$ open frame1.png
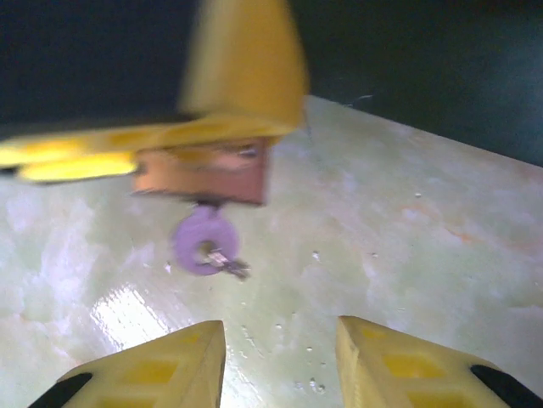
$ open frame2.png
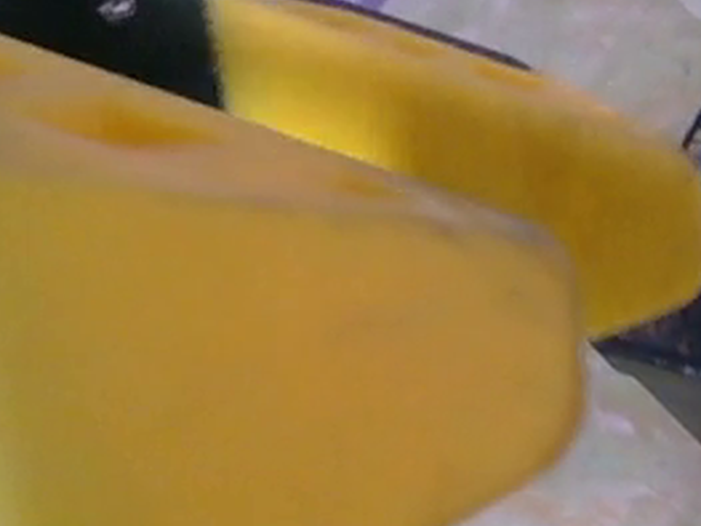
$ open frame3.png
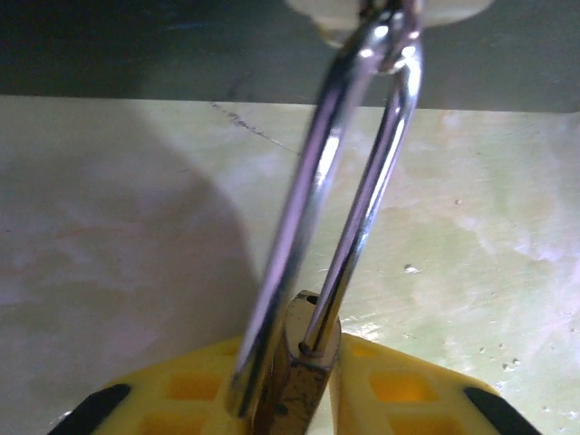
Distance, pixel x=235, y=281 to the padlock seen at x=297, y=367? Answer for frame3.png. 30 mm
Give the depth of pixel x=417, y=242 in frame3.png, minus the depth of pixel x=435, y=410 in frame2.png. 48 mm
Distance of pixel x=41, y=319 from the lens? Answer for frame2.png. 51 mm
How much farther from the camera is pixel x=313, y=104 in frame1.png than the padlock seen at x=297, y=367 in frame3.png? 110 mm
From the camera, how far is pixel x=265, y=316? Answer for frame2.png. 55 mm
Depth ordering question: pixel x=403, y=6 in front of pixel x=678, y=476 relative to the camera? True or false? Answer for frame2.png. false
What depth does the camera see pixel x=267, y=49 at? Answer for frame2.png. 124 mm
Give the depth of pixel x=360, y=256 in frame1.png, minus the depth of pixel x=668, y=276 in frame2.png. 43 mm
